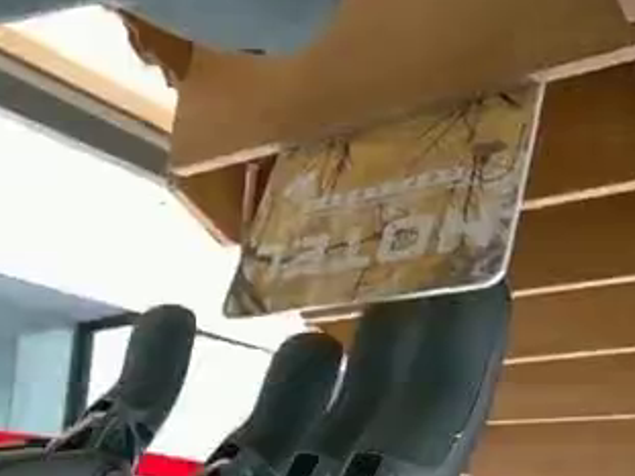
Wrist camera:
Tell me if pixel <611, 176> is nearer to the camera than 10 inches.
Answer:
yep
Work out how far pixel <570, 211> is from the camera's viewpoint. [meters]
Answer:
roughly 0.18 meters
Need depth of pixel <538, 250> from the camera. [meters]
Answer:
roughly 0.18 meters
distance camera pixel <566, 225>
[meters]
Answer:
roughly 0.18 meters
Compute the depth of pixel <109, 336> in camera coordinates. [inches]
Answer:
roughly 147 inches
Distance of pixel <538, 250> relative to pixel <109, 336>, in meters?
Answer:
roughly 3.70 meters
